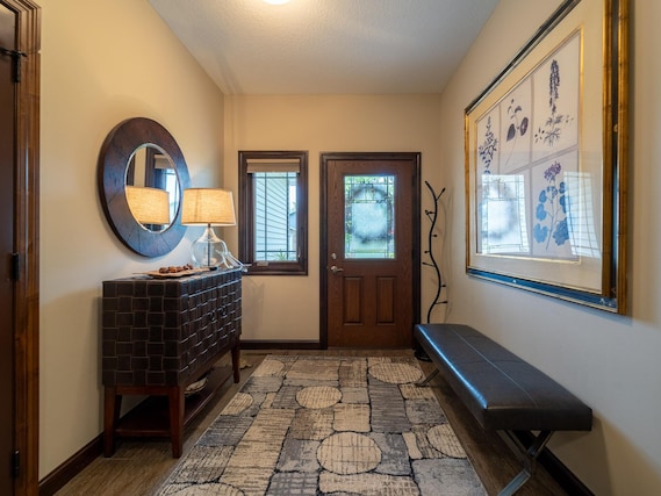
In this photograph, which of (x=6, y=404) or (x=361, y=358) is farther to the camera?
(x=361, y=358)

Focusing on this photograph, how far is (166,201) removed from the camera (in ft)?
7.93

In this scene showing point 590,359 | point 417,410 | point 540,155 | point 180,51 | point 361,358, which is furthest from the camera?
point 361,358

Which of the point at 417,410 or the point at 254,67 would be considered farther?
the point at 254,67

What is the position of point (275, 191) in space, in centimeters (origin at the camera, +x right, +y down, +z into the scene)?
(-61, -64, 361)

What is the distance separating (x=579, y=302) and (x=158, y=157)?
2664mm

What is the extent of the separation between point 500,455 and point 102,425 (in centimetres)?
223

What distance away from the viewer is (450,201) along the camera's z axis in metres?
3.20

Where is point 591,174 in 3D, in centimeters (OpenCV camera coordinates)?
(107, -30, 125)

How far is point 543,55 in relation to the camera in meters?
1.59

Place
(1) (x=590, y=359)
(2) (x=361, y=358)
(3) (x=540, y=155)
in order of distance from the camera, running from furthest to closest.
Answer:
(2) (x=361, y=358) → (3) (x=540, y=155) → (1) (x=590, y=359)

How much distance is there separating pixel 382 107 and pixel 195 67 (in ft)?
6.22

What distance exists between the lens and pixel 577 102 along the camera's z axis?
133 cm

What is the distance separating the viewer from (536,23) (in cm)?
170

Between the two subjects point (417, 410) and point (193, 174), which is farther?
point (193, 174)

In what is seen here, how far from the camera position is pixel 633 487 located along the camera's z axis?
110 cm

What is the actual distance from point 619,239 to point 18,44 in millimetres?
2515

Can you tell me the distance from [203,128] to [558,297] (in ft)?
10.4

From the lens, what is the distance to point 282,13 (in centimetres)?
229

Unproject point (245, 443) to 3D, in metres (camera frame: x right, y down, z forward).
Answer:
(-0.49, 1.15, 1.89)

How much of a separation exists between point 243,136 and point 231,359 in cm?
236

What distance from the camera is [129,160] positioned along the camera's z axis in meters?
2.03

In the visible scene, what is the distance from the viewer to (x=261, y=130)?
3585 mm
